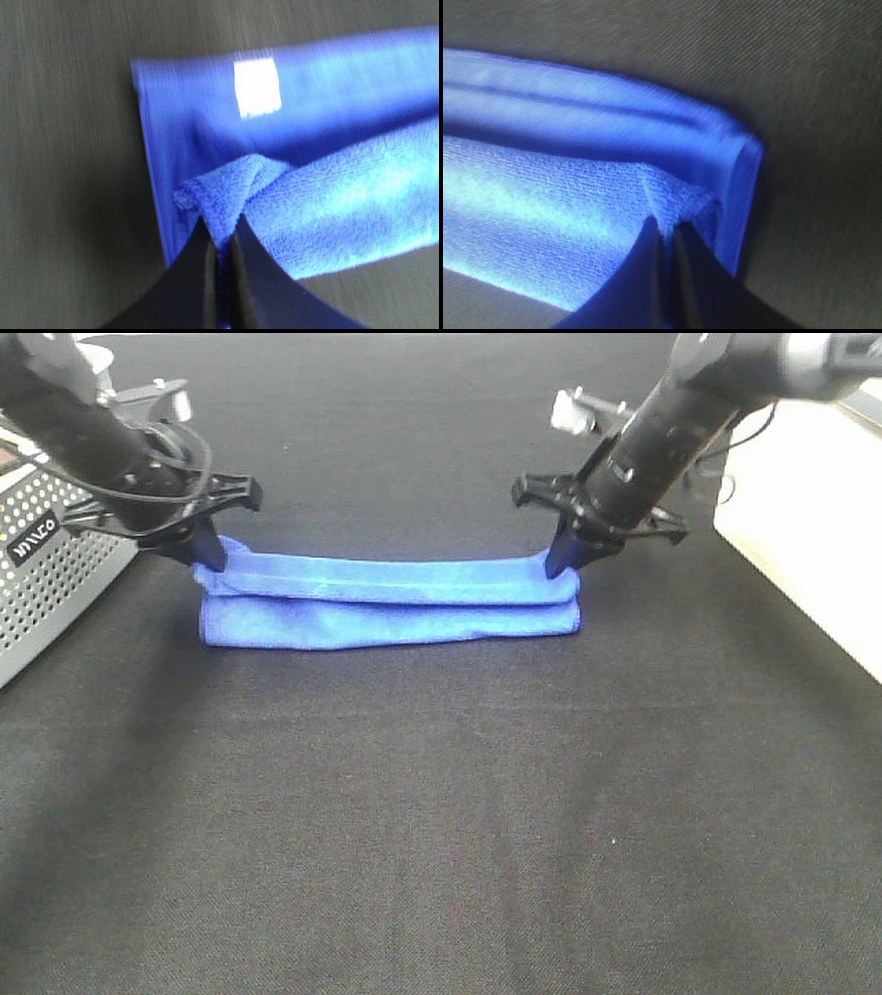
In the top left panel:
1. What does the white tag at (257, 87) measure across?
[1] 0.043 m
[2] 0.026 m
[2] 0.026 m
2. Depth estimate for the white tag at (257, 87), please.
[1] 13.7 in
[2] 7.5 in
[2] 7.5 in
